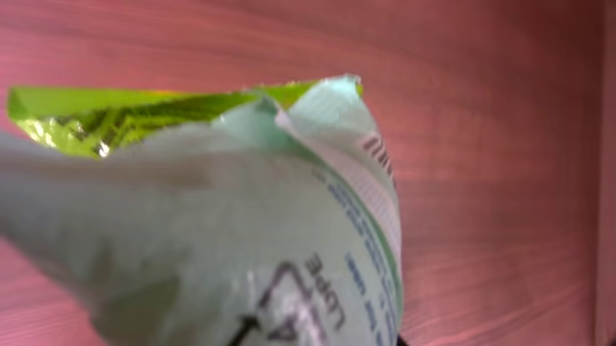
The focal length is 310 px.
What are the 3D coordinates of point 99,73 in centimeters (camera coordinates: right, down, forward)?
(-14.8, -7.1, 21.9)

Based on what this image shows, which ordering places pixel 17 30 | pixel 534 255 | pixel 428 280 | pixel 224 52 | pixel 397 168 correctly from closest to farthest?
pixel 17 30, pixel 224 52, pixel 397 168, pixel 428 280, pixel 534 255

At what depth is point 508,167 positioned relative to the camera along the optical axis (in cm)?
50.0

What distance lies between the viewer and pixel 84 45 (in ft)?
0.701

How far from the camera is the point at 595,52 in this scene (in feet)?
2.167

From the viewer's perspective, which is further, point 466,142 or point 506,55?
point 506,55

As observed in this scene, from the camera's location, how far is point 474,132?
447 millimetres

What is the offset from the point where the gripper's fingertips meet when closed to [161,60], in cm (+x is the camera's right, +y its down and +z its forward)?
(-11.3, -12.1, 14.3)

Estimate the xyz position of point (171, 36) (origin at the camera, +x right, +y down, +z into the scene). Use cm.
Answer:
(-10.7, -10.8, 24.1)

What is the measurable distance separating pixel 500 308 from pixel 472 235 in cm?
15.6

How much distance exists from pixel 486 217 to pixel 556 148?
25.7 centimetres

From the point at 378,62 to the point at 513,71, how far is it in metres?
0.293

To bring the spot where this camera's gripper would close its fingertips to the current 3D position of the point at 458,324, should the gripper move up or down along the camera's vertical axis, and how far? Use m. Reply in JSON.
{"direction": "down", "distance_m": 0.183}

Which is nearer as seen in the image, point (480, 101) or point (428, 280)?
point (428, 280)

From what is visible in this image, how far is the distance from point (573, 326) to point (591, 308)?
9.6 centimetres

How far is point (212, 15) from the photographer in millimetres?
256

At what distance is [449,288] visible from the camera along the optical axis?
431mm

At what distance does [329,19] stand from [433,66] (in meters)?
0.163

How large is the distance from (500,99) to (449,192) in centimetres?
18.5

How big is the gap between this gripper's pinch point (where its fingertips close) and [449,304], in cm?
41.9

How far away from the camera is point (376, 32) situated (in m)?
0.347

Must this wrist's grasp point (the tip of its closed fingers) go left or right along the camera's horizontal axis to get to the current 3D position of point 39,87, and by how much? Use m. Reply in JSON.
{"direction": "left", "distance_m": 0.169}

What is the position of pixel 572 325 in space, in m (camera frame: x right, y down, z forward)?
(0.554, 0.319, 0.652)

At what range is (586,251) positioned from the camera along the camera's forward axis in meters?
0.677

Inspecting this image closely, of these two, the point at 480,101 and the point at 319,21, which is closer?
the point at 319,21

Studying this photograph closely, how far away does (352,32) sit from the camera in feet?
1.084

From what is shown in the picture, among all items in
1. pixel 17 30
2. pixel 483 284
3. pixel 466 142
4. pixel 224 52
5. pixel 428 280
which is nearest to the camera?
pixel 17 30
